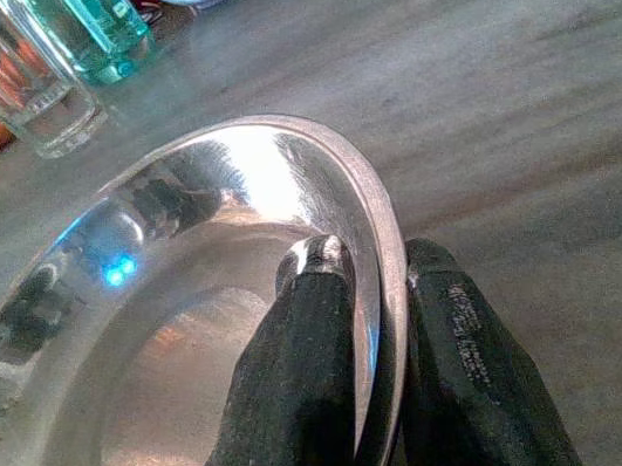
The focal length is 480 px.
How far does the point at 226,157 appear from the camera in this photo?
6.32 inches

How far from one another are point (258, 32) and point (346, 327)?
263 mm

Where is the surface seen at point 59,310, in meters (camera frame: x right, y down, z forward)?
(-0.093, 0.029, 0.178)

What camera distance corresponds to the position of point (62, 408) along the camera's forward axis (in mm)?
164

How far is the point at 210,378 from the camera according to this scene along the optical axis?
0.142 metres

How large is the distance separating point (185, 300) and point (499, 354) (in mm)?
125

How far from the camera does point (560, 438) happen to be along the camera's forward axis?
5.9 cm

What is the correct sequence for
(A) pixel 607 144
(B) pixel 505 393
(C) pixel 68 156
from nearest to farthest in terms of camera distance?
(B) pixel 505 393 → (A) pixel 607 144 → (C) pixel 68 156

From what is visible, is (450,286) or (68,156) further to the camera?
(68,156)

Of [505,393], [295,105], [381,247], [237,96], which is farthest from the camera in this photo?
[237,96]

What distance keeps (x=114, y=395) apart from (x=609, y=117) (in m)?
0.170

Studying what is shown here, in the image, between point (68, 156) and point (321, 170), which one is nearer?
point (321, 170)

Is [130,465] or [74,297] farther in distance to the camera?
[74,297]

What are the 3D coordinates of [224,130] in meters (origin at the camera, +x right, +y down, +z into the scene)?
(-0.028, -0.033, 0.156)

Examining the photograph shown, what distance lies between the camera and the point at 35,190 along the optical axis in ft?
1.068

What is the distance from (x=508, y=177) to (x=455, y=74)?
59 mm

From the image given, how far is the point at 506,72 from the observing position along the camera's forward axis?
15.3 centimetres

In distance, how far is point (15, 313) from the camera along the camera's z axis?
171 mm

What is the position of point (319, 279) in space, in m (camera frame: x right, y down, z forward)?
(0.001, 0.008, 0.077)

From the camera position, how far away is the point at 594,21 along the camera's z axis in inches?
5.89

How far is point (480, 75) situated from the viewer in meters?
0.158

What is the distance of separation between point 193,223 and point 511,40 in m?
0.131

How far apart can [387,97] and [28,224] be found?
251 millimetres
